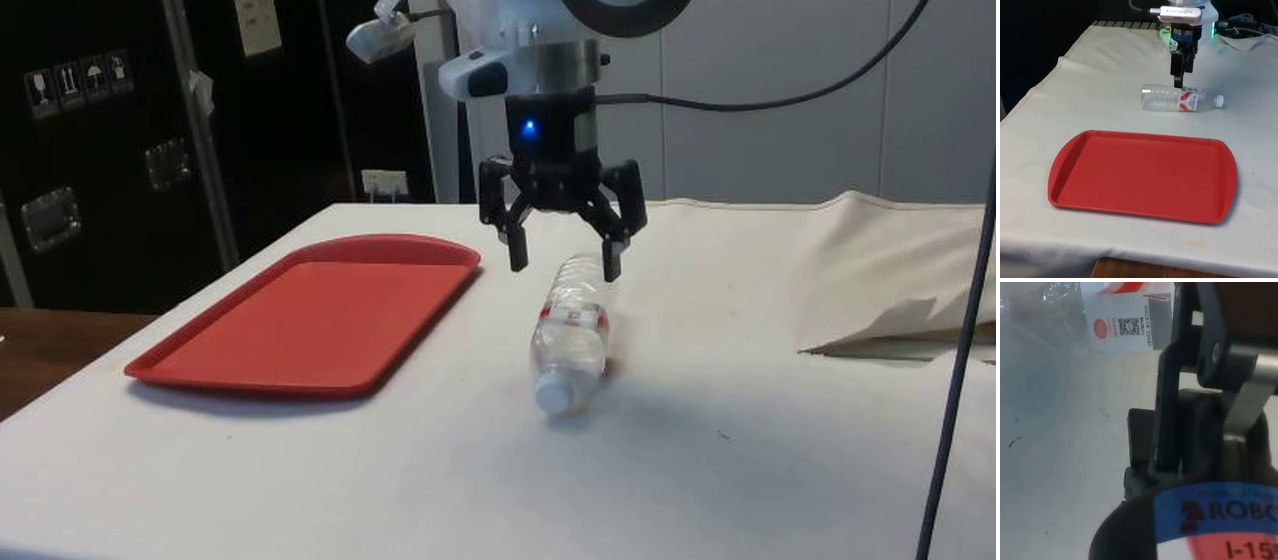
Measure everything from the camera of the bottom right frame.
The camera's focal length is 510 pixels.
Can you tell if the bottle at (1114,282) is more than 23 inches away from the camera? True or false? False
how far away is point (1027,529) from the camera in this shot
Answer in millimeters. 488
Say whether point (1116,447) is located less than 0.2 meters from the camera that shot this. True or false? False
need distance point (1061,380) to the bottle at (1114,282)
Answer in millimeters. 123
